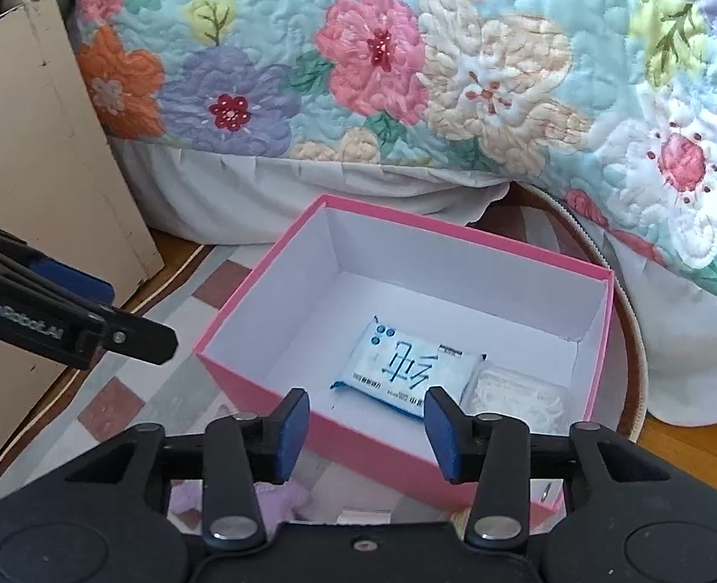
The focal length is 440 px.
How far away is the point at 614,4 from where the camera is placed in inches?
8.05

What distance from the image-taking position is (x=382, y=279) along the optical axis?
468 mm

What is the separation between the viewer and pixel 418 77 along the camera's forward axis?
1.129 ft

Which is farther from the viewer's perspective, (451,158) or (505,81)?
(451,158)

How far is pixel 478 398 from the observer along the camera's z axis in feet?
1.13

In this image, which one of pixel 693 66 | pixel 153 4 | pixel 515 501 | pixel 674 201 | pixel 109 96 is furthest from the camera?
pixel 109 96

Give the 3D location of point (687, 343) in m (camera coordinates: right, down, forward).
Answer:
(0.267, 0.042, 0.290)

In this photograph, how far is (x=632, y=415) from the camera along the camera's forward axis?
327mm

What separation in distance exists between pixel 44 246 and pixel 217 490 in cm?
44.7

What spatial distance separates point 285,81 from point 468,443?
0.43 meters

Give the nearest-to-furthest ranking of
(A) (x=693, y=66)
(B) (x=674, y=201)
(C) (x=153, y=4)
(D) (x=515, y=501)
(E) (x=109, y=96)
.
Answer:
(D) (x=515, y=501)
(A) (x=693, y=66)
(B) (x=674, y=201)
(C) (x=153, y=4)
(E) (x=109, y=96)

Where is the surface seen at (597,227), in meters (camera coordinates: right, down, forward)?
(0.196, -0.053, 0.327)

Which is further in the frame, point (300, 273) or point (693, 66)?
point (300, 273)

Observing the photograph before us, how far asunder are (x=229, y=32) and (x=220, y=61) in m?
0.03

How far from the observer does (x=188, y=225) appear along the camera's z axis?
0.54 metres

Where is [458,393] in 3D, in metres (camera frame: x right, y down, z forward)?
(0.082, 0.084, 0.356)

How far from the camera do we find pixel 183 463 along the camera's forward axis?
8.1 centimetres

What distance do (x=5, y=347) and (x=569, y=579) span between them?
20.25 inches

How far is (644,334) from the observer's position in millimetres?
318

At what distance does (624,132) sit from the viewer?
247 millimetres

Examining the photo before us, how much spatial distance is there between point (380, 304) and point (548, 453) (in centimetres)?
37.4

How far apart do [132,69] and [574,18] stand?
0.43m
